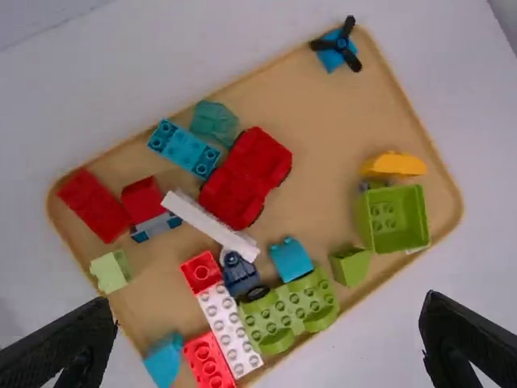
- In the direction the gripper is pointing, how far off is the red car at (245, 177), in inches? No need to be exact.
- Estimated 8in.
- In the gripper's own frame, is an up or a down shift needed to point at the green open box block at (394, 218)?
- Go down.
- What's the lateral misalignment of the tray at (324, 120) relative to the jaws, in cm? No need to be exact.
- Approximately 7cm right.
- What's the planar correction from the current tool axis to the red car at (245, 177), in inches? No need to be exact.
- Move the gripper 1in left and 2in down.
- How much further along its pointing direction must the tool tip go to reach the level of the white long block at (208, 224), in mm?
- 174mm forward.
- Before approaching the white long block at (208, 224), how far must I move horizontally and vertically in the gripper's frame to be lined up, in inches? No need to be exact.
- Move 2in left and 3in down.
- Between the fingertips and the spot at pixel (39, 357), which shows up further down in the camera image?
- In the camera image, the spot at pixel (39, 357) appears further down.
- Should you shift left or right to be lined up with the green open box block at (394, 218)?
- The answer is right.
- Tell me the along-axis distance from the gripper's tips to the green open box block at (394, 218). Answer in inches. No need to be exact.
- 9in forward.
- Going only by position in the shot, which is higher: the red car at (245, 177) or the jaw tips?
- In the shot, the red car at (245, 177) appears higher than the jaw tips.
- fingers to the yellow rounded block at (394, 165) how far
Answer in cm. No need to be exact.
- 28cm.
